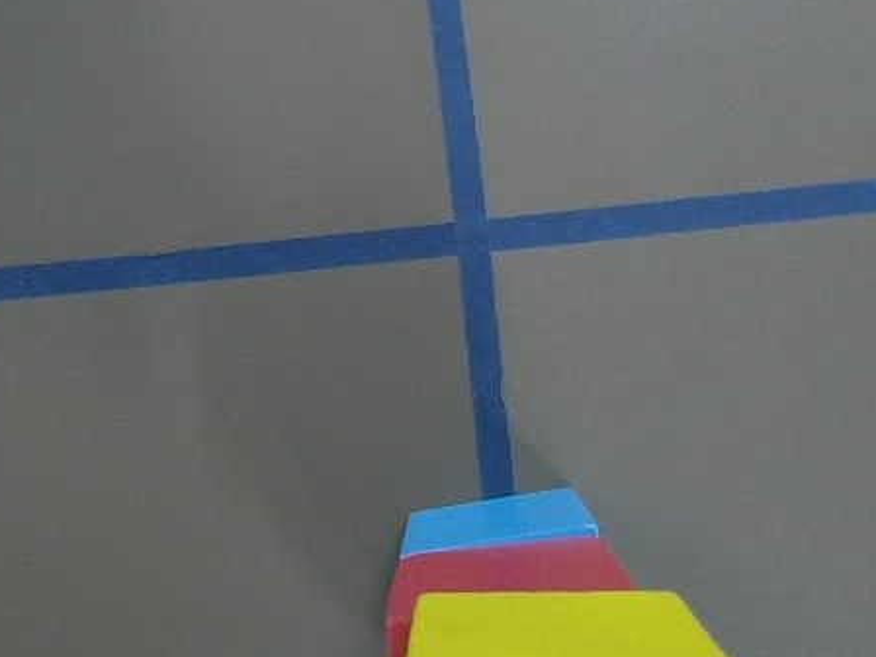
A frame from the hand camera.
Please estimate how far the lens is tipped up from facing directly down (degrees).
3 degrees
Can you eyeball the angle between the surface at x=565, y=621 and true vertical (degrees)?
4 degrees
